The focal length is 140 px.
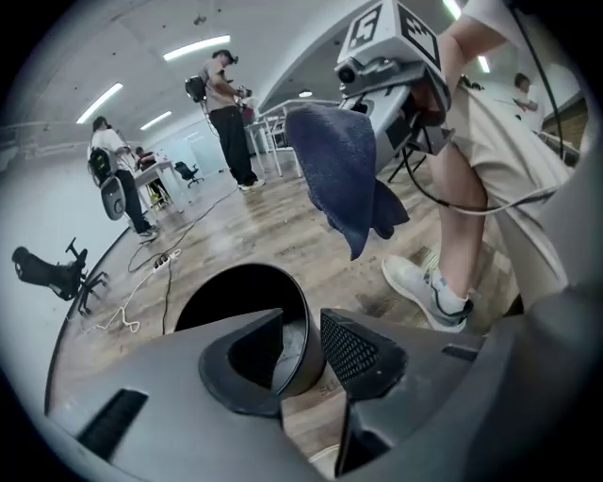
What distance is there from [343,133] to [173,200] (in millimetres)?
2366

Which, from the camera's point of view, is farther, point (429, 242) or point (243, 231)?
point (243, 231)

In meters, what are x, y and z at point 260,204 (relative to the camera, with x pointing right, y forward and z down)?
(-0.337, 1.110, -0.294)

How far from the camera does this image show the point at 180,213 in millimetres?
1633

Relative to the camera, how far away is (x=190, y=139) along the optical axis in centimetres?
309.4

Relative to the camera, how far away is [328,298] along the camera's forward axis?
1.402 feet

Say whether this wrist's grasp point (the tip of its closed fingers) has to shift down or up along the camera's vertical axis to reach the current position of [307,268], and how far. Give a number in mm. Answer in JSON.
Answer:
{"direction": "down", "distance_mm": 54}

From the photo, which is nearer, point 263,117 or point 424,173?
point 424,173

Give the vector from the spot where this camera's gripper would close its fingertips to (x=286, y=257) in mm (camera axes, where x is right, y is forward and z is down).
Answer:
(-73, 495, 18)

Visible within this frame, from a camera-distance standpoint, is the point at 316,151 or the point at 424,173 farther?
the point at 424,173

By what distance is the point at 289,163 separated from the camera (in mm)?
2254

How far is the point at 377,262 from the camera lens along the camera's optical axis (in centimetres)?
48.7

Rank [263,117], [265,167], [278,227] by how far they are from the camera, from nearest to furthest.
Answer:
[278,227] < [263,117] < [265,167]

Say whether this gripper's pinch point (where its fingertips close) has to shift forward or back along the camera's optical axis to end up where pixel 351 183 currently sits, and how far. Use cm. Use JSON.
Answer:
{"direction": "back", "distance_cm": 2.0}

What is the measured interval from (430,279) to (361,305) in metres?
0.204

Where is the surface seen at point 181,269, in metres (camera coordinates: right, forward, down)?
(-0.711, 0.683, 0.171)

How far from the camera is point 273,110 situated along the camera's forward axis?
109.8cm

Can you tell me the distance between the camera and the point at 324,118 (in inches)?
3.23

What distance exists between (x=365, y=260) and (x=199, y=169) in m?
5.300

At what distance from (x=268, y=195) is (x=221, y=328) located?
1282 millimetres

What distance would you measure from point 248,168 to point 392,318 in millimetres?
1683

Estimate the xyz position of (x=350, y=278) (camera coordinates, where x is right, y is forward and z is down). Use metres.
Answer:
(0.164, 0.465, 0.128)

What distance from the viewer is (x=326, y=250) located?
588 millimetres

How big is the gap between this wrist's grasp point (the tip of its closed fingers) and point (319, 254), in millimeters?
472

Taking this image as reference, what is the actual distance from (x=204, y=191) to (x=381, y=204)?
2973mm

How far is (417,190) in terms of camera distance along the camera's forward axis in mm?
837

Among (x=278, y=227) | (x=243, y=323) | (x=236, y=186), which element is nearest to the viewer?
(x=243, y=323)
